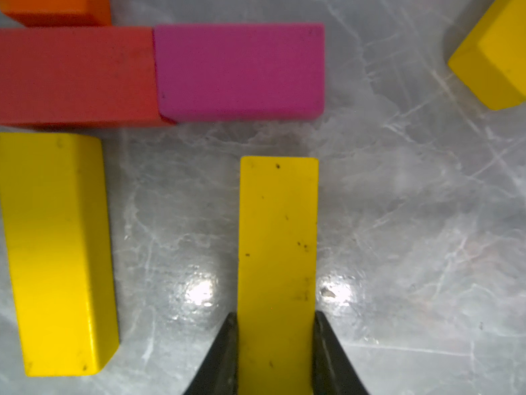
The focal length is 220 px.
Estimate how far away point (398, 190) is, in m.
0.101
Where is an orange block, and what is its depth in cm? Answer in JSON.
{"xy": [55, 7], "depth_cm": 7.5}
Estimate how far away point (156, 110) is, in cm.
8.1
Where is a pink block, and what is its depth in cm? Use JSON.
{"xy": [239, 72], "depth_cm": 8.1}
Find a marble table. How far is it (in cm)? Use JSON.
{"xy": [454, 237], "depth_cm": 10.5}
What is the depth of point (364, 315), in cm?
10.8
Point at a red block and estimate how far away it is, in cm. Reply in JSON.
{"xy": [68, 75], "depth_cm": 7.8}
